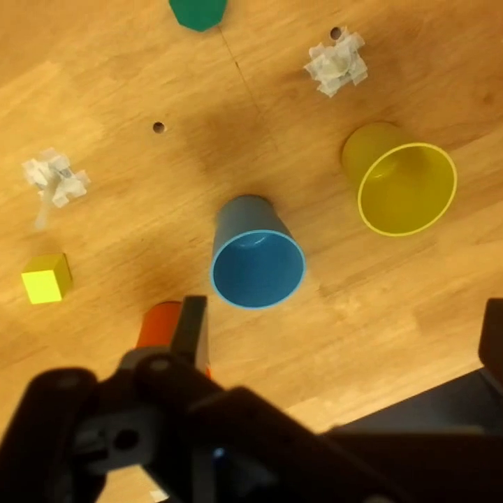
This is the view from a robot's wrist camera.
<question>Which side is the blue cup at (259, 272) on compared to the small yellow cube at (44, 280) in the image, right or left?</question>
<answer>Right.</answer>
<question>Which direction, right or left, gets the orange cup at (157, 326) over to the blue cup at (259, 272)?</question>
<answer>Right.</answer>
<question>Horizontal direction for moving the yellow cup at (407, 188) to the blue cup at (259, 272)? (left/right)</question>
<answer>Left.</answer>
<question>Would you say the small yellow cube at (44, 280) is narrower than 0.1 m?</question>
<answer>Yes.</answer>
<question>The orange cup at (157, 326) doesn't move. Which direction in the frame, up or down, does the yellow cup at (407, 188) have to travel to reach it?</question>
<answer>Down.</answer>
<question>In image coordinates, must the small yellow cube at (44, 280) move up or down to reach the yellow cup at (407, 188)?</question>
<answer>Up.</answer>
